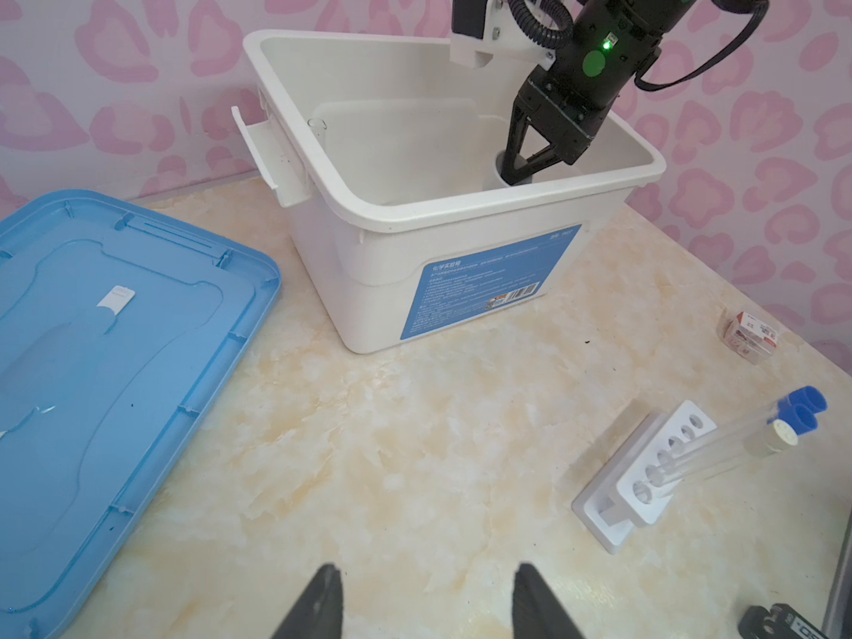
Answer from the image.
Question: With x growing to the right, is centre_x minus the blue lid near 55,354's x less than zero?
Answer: no

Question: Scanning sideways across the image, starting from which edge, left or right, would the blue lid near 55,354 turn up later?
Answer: right

